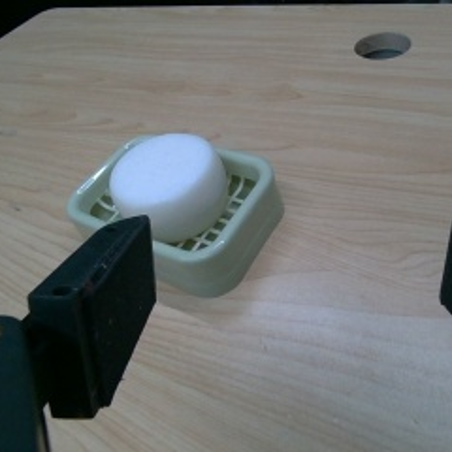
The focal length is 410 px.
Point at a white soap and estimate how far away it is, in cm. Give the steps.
Pixel: (168, 185)
Endpoints: (120, 212), (222, 161)
Size in the image = sqrt((222 - 120)^2 + (212 - 161)^2) = 114 px
Actual size ≈ 6.3 cm
Depth = focal length * actual size / size in the image = 410 * 6.3 / 114 = 22.7 cm
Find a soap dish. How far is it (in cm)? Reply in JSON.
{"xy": [219, 264], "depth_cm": 21.5}
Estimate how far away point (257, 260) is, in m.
0.241
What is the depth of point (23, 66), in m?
0.498
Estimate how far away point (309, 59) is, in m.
0.380
